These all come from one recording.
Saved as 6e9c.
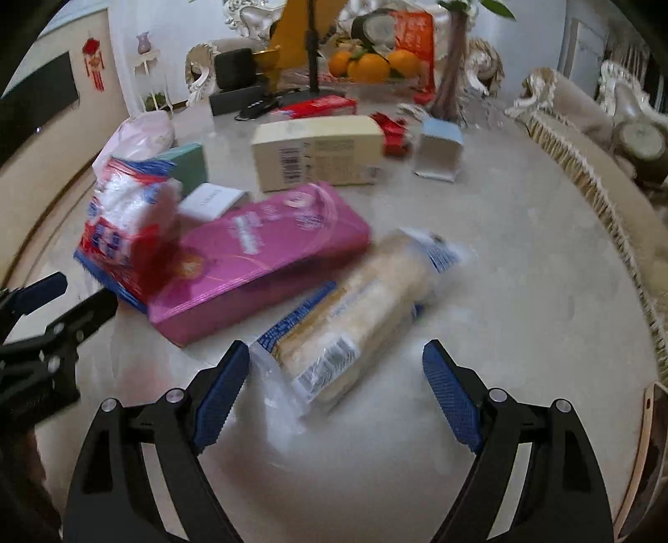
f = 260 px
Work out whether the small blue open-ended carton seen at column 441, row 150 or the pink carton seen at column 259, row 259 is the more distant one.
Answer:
small blue open-ended carton
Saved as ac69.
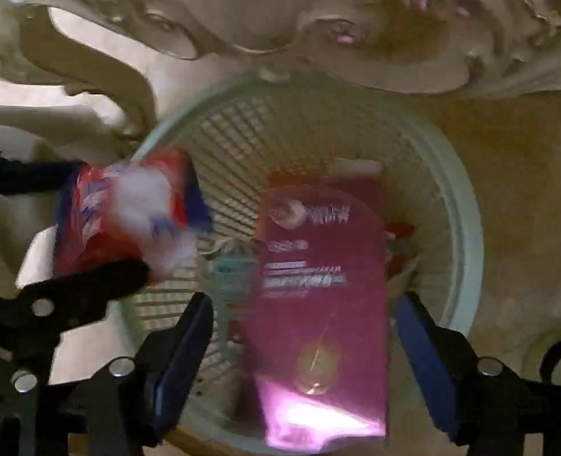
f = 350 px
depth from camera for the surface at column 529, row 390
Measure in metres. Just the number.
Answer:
0.063
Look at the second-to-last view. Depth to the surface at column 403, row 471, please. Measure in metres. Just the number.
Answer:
0.086
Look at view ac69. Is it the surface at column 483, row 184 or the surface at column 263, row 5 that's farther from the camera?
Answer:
surface at column 483, row 184
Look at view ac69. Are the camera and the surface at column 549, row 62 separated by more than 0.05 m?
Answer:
Yes
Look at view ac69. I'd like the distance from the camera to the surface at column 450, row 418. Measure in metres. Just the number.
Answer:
0.064
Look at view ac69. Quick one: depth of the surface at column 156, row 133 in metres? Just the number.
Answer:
0.231
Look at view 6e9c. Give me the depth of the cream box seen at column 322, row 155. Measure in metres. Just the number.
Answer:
0.187
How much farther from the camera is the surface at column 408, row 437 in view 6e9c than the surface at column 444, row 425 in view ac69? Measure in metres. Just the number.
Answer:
0.028
